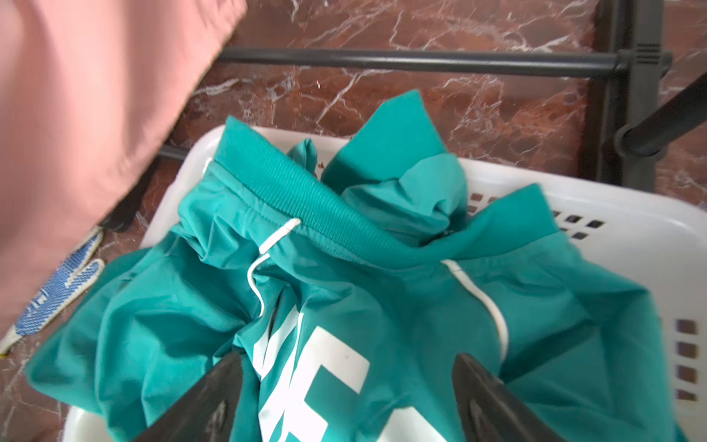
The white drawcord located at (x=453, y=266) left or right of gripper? right
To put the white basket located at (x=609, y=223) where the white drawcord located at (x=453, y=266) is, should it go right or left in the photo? left
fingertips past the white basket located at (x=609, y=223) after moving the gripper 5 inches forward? yes
